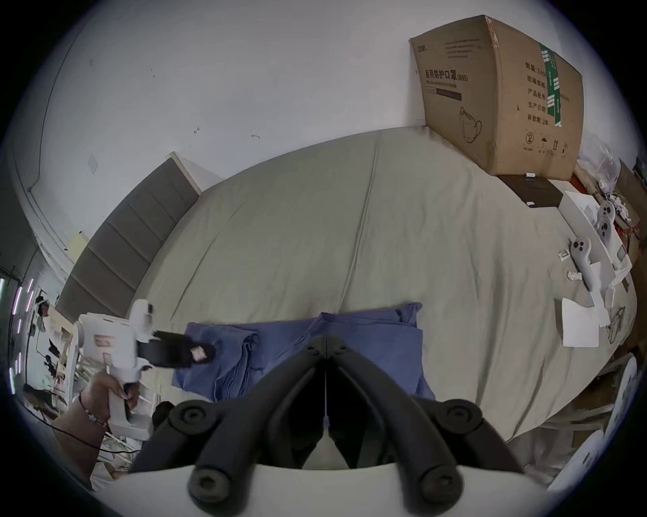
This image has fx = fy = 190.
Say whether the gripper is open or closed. The gripper looks closed, with its fingertips together.
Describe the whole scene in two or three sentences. A blue garment lies folded on a bed covered with a beige sheet, in front of a black gripper. On the left, a person's hand holds a white and black device near a grey padded headboard. A large cardboard box and some white items sit at the far right side of the bed, with a plain white wall behind.
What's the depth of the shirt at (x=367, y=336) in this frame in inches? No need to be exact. 10 in
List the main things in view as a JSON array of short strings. ["bed with a beige sheet", "grey padded headboard", "folded blue garment", "cardboard box with green tape", "white and black handheld device", "person's hand", "black gripper fingers", "white controllers", "white paper", "white wall"]
